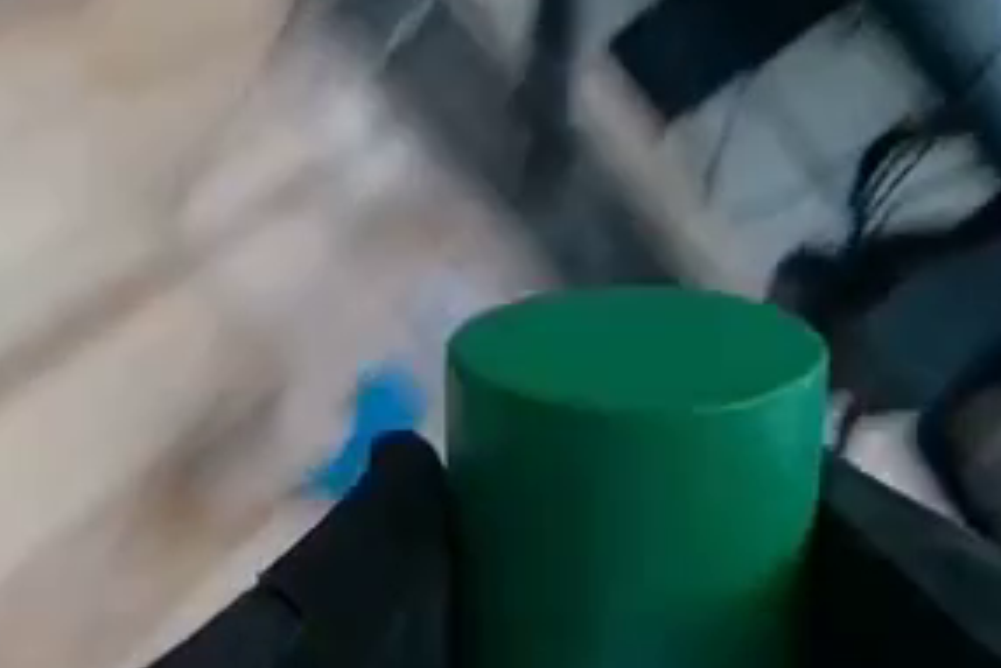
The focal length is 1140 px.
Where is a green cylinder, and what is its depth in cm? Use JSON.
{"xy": [631, 435], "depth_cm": 8.0}
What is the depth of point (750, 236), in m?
0.78
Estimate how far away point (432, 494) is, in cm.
9.2
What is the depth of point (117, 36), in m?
0.48
